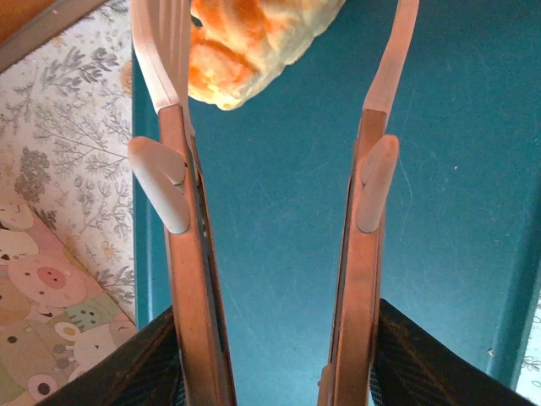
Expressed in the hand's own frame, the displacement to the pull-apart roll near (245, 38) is 1.6 centimetres left, 7.3 centimetres up and 11.8 centimetres forward.
